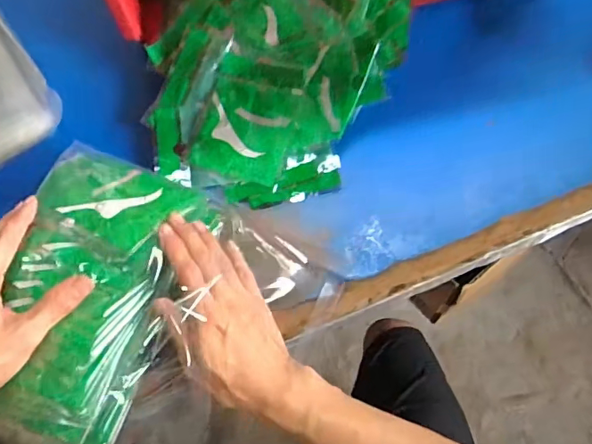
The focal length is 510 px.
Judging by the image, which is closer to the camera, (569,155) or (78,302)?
(78,302)

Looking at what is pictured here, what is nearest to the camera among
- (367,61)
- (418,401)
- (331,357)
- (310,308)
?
(310,308)

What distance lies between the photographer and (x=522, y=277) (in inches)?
47.94

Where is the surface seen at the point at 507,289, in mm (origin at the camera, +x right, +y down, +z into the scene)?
(512, 164, 1203)

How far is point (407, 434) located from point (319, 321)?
0.136 meters

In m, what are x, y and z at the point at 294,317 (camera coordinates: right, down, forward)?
(-0.001, 0.091, 0.481)

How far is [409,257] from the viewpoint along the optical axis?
1.649ft

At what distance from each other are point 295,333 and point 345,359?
0.740 meters

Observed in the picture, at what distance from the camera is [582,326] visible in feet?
3.930

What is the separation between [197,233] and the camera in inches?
18.25

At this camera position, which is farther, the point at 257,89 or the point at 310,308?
the point at 257,89

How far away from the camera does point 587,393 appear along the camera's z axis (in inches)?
43.40

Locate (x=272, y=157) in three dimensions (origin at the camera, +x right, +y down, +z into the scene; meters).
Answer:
(-0.024, -0.068, 0.548)

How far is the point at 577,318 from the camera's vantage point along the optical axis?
1.218 meters

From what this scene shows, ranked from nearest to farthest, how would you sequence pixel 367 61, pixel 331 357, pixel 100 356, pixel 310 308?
pixel 100 356
pixel 310 308
pixel 367 61
pixel 331 357

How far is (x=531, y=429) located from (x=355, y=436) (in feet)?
2.919

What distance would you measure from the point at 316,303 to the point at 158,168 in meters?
0.226

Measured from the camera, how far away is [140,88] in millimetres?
634

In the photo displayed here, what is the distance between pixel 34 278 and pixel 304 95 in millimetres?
314

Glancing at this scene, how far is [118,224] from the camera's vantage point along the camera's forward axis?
451 millimetres

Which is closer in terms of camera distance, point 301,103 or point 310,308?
point 310,308

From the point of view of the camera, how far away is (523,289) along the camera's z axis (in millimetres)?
1213

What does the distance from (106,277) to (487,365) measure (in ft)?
3.169
